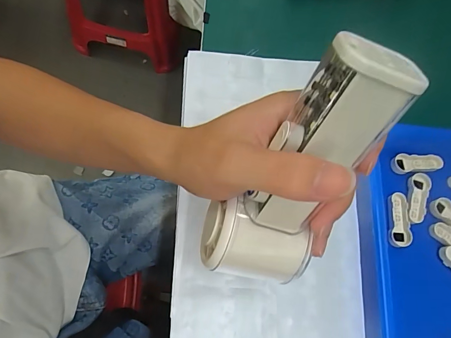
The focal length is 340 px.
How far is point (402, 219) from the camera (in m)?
0.318
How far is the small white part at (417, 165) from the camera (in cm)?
34.2
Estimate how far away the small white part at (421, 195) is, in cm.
32.8
